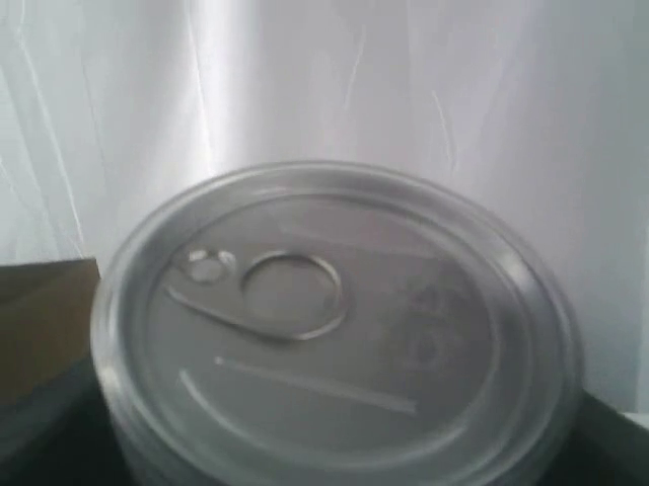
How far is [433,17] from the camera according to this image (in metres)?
0.498

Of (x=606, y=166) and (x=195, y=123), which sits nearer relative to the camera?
(x=606, y=166)

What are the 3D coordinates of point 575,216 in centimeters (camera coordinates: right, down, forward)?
(27.3, -0.6, 54.4)

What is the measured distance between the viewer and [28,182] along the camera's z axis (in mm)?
664

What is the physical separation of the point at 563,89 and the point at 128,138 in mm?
492

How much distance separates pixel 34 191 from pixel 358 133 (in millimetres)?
439

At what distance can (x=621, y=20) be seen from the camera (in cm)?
47.0

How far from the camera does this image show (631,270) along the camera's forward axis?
554 millimetres

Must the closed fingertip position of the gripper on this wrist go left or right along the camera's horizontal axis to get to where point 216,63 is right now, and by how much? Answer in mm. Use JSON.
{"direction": "left", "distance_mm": 118}

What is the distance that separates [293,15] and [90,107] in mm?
275

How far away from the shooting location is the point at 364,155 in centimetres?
56.0

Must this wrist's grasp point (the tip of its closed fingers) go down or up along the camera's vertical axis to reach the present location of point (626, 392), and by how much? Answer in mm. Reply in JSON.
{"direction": "down", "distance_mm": 168}

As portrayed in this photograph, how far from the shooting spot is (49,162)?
64.7cm

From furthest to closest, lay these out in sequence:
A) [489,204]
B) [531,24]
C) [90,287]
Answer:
[489,204] > [531,24] > [90,287]

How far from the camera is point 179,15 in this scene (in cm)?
55.0

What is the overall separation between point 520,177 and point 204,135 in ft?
1.186

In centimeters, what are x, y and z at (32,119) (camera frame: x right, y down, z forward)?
(-36.1, -12.7, 62.8)

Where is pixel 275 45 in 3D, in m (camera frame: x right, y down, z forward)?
(-0.051, -0.190, 0.538)

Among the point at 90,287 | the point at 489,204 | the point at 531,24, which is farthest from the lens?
the point at 489,204

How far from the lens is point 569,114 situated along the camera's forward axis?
1.675 ft

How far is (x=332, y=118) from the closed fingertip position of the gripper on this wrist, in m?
0.457

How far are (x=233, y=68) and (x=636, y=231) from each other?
470 mm

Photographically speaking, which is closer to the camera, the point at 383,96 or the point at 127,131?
the point at 383,96

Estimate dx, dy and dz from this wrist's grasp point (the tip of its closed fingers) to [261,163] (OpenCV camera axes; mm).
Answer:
(-72, -101, 468)

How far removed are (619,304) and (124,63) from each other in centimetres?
62.8

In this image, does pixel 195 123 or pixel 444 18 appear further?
pixel 195 123

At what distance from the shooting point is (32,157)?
648 mm
